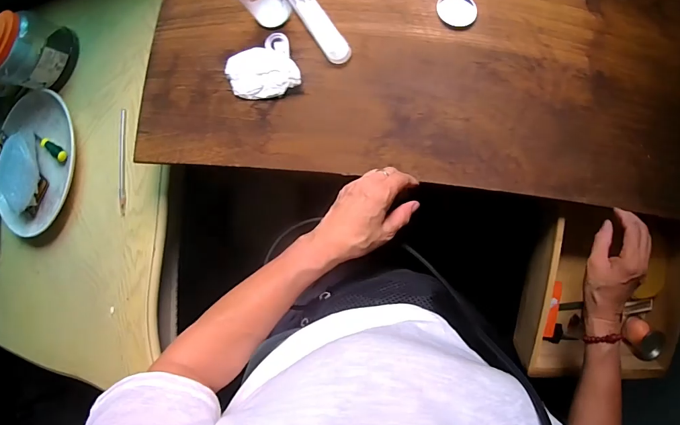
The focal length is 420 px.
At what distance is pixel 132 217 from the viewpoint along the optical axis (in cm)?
66.7

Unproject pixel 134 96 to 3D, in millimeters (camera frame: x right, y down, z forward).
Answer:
(-370, -216, 664)

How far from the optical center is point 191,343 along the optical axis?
35.5 centimetres

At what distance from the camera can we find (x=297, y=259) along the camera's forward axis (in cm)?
39.6

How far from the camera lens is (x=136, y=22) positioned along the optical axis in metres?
0.70

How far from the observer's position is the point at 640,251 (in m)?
0.35

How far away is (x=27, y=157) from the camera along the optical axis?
2.091 feet

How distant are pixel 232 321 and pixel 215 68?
0.35 metres

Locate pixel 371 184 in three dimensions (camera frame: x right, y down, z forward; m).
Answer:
(0.032, -0.028, 0.418)

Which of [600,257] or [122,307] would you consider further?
[122,307]

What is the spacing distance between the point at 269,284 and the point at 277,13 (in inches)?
13.35

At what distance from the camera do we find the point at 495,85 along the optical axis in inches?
18.22

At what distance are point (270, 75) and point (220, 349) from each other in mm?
331

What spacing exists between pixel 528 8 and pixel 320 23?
0.892 ft

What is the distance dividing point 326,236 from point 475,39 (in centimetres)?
30.7

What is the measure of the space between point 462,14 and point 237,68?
295 millimetres

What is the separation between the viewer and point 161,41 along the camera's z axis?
548mm

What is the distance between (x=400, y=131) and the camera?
48.2cm

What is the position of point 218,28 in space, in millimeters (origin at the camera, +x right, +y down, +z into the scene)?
(-171, -265, 532)
